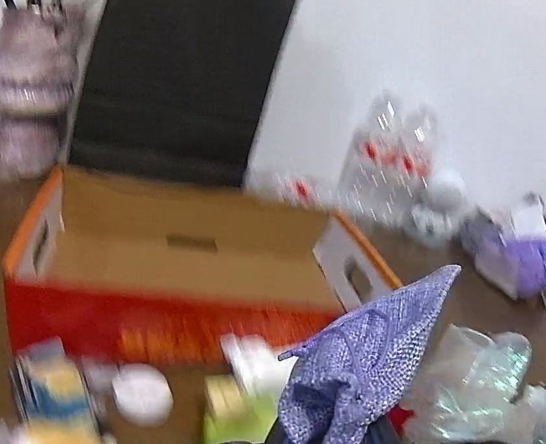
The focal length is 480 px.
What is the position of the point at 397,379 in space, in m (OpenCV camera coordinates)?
(0.035, 0.045, 0.129)

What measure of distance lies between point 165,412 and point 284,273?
275mm

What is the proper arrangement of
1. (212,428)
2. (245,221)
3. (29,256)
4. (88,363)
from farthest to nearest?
(245,221)
(29,256)
(88,363)
(212,428)

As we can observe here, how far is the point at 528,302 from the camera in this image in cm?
69.3

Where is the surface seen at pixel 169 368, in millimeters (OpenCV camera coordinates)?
(-82, 110, 356)

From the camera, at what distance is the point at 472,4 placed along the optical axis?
732mm

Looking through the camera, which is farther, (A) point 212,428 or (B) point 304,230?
(B) point 304,230

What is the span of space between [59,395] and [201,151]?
44.0 cm

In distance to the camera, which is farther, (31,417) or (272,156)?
(272,156)

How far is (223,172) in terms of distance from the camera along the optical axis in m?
0.680

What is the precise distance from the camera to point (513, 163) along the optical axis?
86.4cm

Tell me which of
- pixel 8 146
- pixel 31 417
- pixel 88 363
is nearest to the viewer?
pixel 31 417

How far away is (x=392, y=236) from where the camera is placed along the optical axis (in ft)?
2.605

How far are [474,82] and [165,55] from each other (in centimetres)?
52.7

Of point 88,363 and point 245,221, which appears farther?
point 245,221

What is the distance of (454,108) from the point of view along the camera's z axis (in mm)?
806

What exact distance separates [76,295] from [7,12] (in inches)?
18.88

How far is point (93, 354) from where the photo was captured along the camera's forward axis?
13.11 inches

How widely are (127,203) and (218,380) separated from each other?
10.24 inches

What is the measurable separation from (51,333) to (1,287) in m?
0.123

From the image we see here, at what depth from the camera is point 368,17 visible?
0.730 metres

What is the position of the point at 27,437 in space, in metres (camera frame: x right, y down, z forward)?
(-0.128, 0.101, 0.203)

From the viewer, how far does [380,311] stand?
0.147 m
